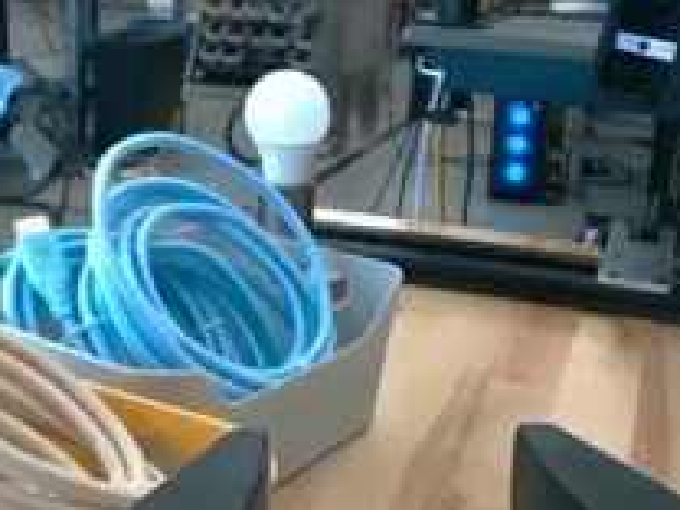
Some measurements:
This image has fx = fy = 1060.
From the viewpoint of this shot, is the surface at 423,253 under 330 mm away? No.
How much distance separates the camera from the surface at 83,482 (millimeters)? 244
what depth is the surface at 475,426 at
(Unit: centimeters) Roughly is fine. 43
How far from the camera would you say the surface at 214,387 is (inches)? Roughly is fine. 13
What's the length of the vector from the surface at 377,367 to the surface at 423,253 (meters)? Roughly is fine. 0.17
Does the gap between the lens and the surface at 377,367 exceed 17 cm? Yes.
